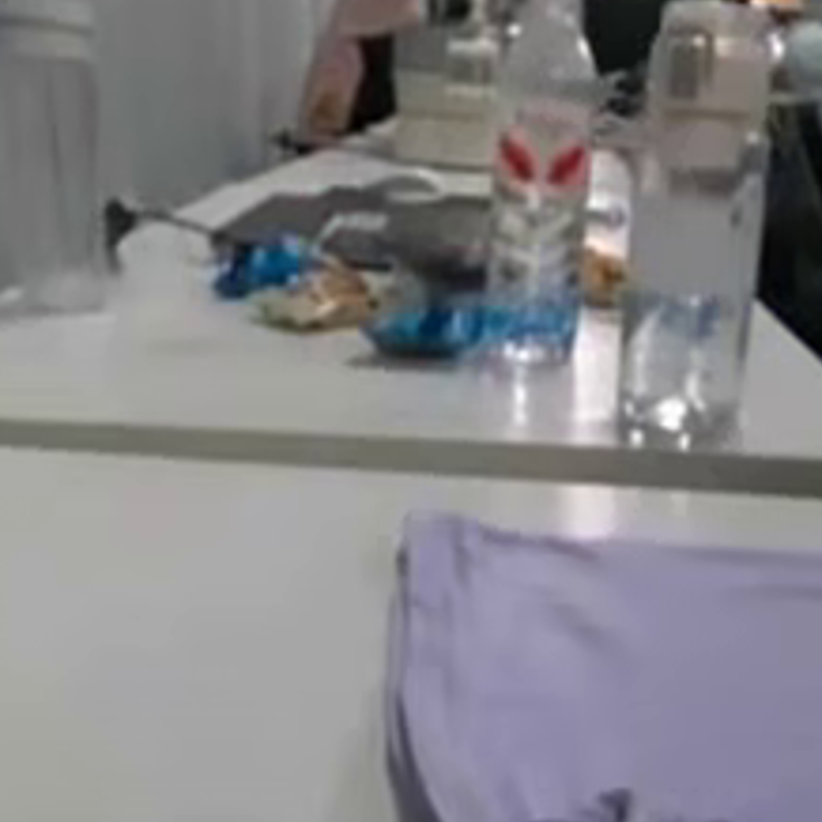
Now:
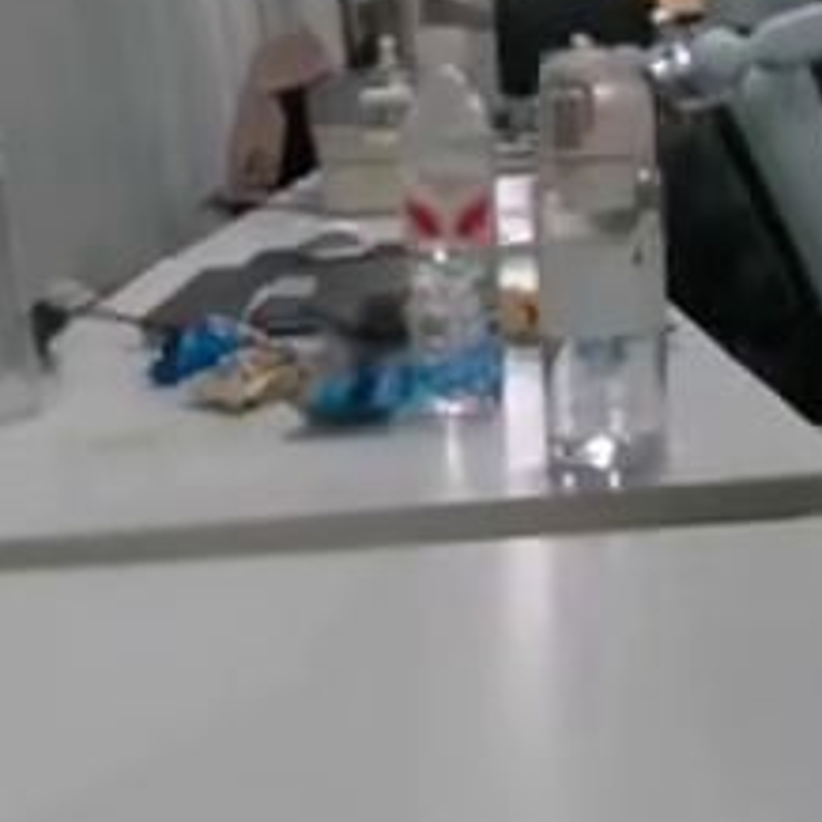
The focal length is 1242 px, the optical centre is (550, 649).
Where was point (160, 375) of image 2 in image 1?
[227, 288]
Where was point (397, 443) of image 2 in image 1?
[463, 381]
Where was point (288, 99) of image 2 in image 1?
[370, 46]
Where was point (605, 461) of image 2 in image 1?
[675, 424]
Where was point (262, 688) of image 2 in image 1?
[314, 591]
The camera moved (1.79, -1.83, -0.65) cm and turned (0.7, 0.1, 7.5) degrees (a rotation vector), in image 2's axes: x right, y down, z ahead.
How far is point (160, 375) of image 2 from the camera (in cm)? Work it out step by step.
Same point in image 1: (227, 288)
Lens distortion: small
Without the rotation = (227, 288) rotated by (-0.7, -0.1, -7.5) degrees = (182, 349)
Parallax in y = 349 - 375 = -26 px
Pixels from centre = 349 - 649 = -300 px
Depth = (focal length * move down - pixels from centre * move ahead) / parallax = (1242 * (-1.83) - (-300) * (-0.65)) / (-26) = (-2272.86 - 195) / (-26) = -2467.86 / (-26) = 94.9 cm
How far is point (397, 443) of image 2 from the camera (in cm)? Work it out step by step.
Same point in image 1: (463, 381)
Lens distortion: small
Without the rotation = (463, 381) rotated by (-0.7, -0.1, -7.5) degrees = (428, 410)
Parallax in y = 410 - 443 = -33 px
Pixels from centre = 410 - 649 = -239 px
Depth = (focal length * move down - pixels from centre * move ahead) / parallax = (1242 * (-1.83) - (-239) * (-0.65)) / (-33) = (-2272.86 - 155.35) / (-33) = -2428.21 / (-33) = 73.6 cm
